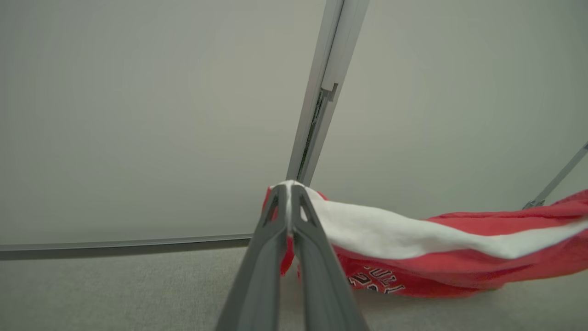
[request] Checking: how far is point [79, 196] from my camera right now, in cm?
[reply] 39.2 cm
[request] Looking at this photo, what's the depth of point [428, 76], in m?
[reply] 0.426 m
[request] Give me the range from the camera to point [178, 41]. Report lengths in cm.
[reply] 30.2 cm
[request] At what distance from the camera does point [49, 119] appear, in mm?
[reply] 314 mm
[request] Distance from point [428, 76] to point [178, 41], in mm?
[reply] 434 mm
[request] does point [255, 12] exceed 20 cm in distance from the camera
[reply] Yes
